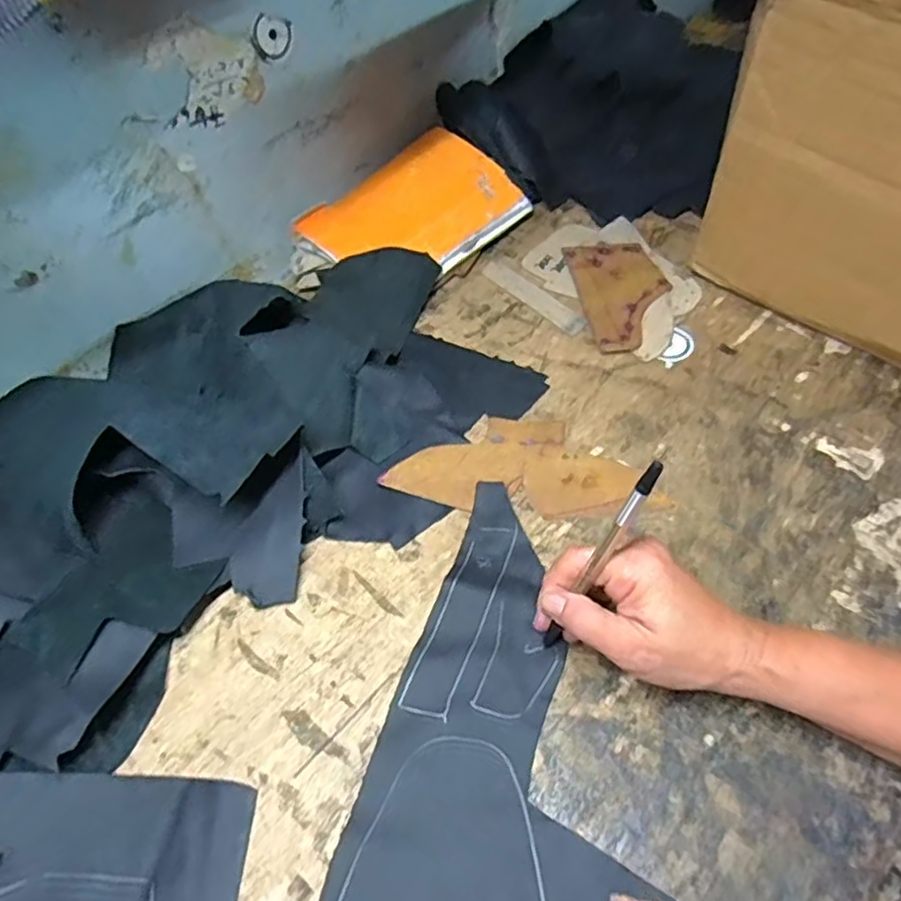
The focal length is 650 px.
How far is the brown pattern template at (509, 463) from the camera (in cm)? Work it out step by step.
Edges: (392, 466), (633, 488)
Real size ≈ 17.4 cm
Size in the image = sqrt((633 - 392)^2 + (488 - 466)^2) = 242 px
Distance = focal length * real size / size in the image = 650 * 17.4 / 242 = 46.7 cm
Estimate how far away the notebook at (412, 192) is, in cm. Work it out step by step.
Edges: (332, 263), (490, 157)
Real size ≈ 18.2 cm
Size in the image = sqrt((490 - 332)^2 + (263 - 157)^2) = 190 px
Distance = focal length * real size / size in the image = 650 * 18.2 / 190 = 62.3 cm
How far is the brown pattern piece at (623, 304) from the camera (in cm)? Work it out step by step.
Edges: (617, 243), (617, 353)
Real size ≈ 9.6 cm
Size in the image = 353 - 243 = 110 px
Distance = focal length * real size / size in the image = 650 * 9.6 / 110 = 56.7 cm
